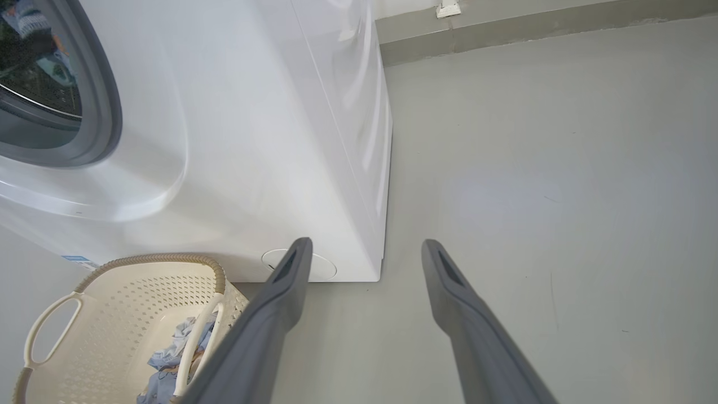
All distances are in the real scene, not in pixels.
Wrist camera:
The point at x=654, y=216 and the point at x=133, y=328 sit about 83.7 centimeters from each other.
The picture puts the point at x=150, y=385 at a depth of 33.3 centimeters.
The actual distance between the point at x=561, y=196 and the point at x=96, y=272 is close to 73.9 centimeters.
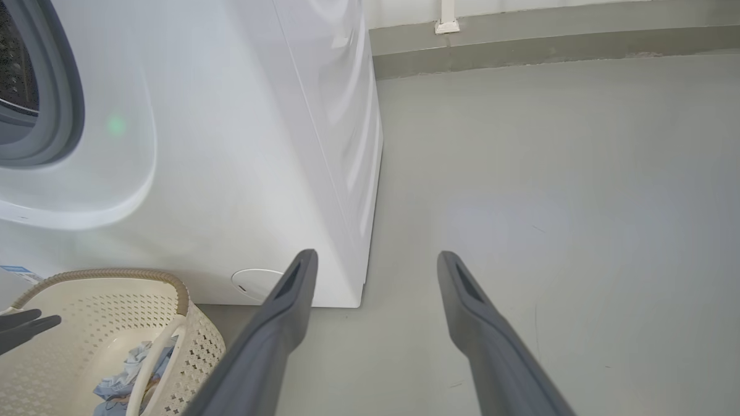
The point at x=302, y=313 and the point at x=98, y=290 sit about 49.9 centimeters from each other.
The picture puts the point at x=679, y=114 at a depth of 57.3 centimeters.
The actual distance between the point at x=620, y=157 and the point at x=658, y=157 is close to 6.1 centimeters.
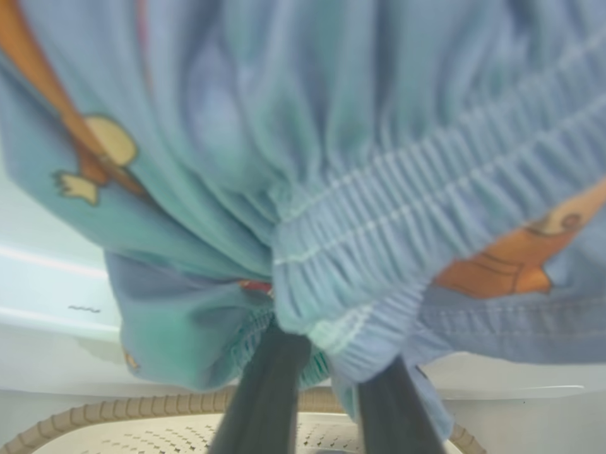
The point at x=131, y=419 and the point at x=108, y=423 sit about 1.1 centimeters from each other.
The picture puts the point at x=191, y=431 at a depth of 19.2 centimeters.
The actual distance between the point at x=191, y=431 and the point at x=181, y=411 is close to 3.0 centimeters.
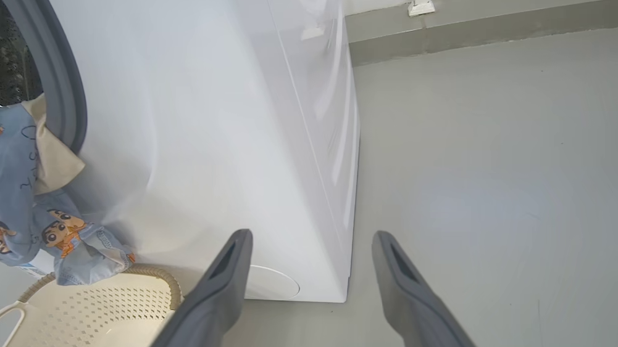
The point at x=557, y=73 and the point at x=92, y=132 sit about 81.2 centimeters from each other.
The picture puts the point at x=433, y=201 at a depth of 49.3 centimeters.
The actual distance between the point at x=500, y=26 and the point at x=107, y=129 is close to 86.3 centimeters.
